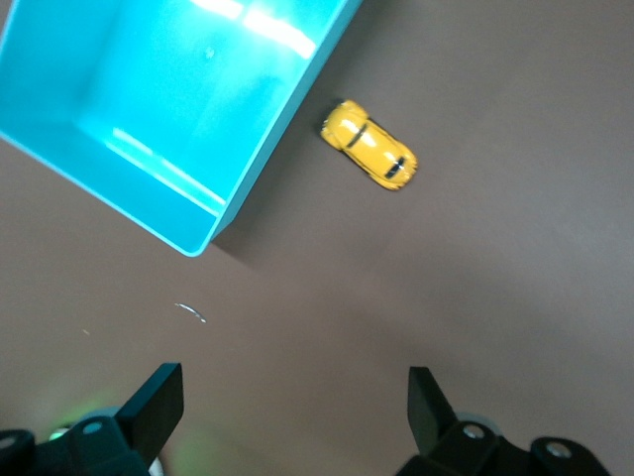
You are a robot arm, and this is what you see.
Estimate how much forward motion is left before the fingertips come level with the teal bin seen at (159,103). Answer: 27.9 centimeters
how should u move the fingers to reach the yellow beetle car (side, height, depth) Answer: 3.9 centimeters to the right, 15.5 centimeters up and 23.2 centimeters forward
What translation, sideways and vertical only, points the jaws at the teal bin? Answer: 16.9 centimeters to the left and 19.3 centimeters up
